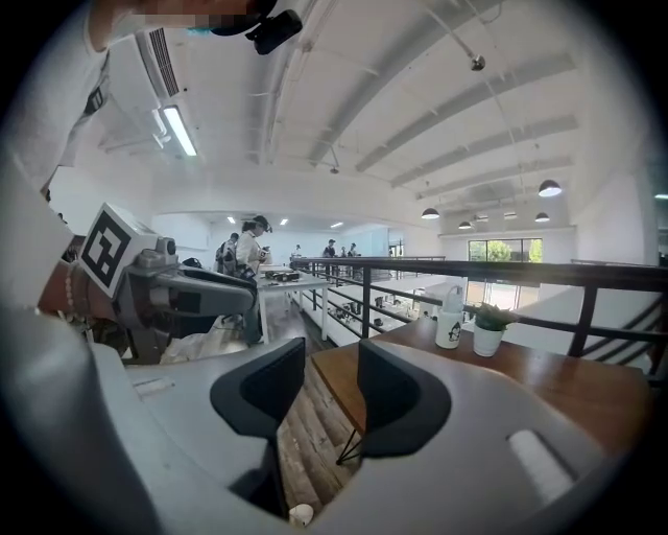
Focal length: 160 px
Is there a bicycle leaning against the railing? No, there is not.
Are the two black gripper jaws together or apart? The two black jaws are apart, with a gap between them.
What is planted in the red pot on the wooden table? The pot is white rather than red, and it holds a small green plant.
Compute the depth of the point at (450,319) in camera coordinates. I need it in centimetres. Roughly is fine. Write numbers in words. Forty-two centimetres
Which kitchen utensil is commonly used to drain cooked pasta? A colander.
